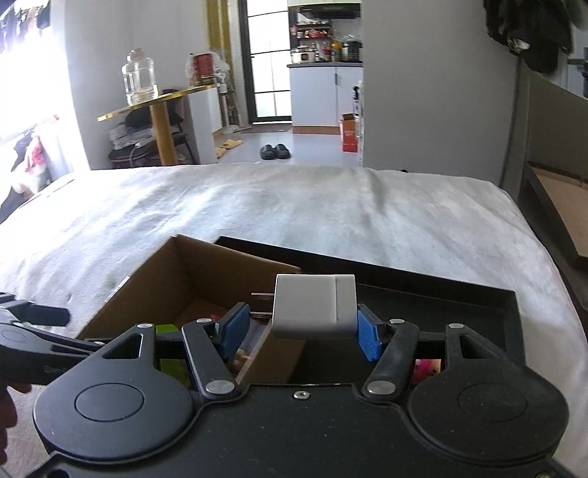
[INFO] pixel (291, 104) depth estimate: 251.3 centimetres
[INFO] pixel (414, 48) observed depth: 105.7 centimetres
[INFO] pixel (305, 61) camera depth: 220.1 centimetres
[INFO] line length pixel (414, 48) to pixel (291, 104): 165.2 centimetres
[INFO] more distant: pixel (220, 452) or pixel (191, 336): Pixel (191, 336)
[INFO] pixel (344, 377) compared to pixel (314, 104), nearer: Pixel (344, 377)
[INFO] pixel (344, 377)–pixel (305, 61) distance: 268.9 centimetres
